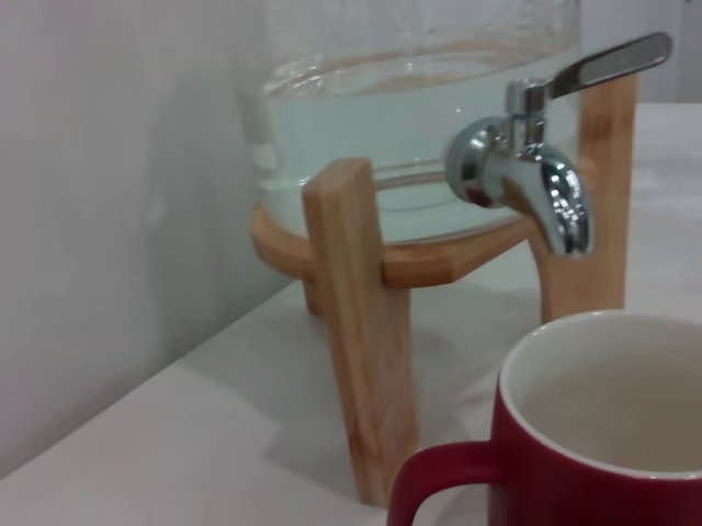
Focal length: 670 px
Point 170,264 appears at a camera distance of 40.0 cm.
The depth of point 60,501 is 31.0 cm.
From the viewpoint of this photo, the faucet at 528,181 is 21.5 cm away.
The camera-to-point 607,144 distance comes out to 32.0 cm.
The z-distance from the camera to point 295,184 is 27.5 cm.
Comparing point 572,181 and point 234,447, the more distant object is point 234,447.
